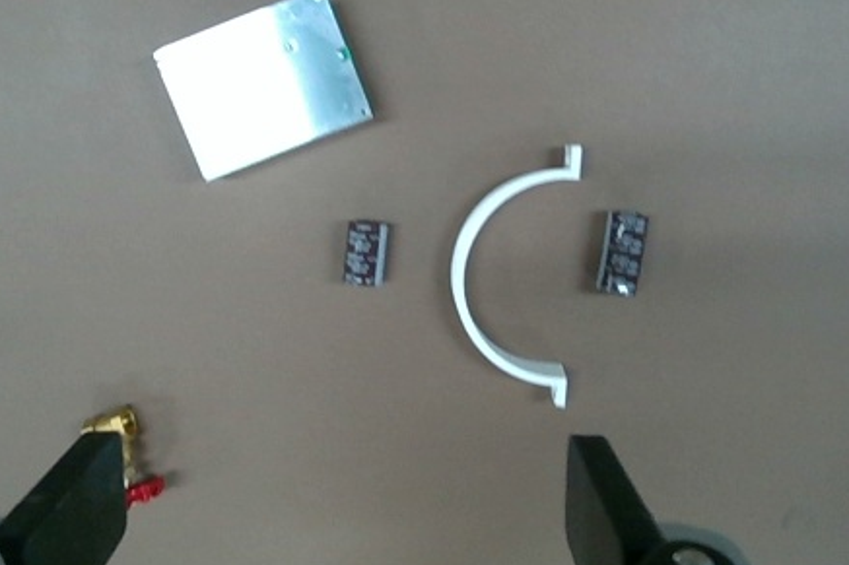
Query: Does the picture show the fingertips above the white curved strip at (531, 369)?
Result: no
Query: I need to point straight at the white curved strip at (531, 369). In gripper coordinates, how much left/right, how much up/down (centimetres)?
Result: right: 11.6 and down: 11.0
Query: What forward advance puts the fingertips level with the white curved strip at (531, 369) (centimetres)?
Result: 40.7
